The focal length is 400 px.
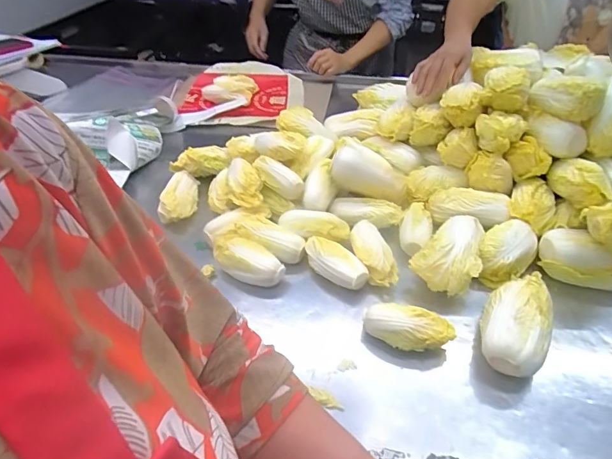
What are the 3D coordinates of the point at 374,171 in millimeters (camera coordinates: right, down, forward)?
(116, -97, 657)

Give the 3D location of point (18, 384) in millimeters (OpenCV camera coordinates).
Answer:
(-95, 52, 149)

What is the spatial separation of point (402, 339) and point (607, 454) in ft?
0.807

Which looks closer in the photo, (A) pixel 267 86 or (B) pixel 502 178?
(B) pixel 502 178

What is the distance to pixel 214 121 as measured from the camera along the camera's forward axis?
3.249ft

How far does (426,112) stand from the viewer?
722mm

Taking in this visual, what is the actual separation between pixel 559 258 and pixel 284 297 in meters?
0.412

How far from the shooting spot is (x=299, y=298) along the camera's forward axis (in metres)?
0.590

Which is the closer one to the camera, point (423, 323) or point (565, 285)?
point (423, 323)

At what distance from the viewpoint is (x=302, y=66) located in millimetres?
1374

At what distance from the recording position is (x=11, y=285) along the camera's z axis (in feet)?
0.504

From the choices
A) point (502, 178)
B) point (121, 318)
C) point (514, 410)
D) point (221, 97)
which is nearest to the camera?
point (121, 318)

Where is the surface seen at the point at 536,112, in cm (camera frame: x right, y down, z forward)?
(39.7, -20.2, 64.7)

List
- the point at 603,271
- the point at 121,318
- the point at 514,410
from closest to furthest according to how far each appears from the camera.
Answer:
the point at 121,318, the point at 514,410, the point at 603,271

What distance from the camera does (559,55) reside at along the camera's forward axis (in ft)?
2.459

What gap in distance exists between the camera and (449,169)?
2.272ft

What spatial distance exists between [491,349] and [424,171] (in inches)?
13.57

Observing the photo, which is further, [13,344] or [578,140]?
[578,140]

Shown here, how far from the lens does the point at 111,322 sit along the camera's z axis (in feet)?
0.629

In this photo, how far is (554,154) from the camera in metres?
0.624

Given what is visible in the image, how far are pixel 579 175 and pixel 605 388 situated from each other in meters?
0.301

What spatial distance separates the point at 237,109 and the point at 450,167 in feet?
1.895

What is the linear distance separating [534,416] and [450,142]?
0.436m
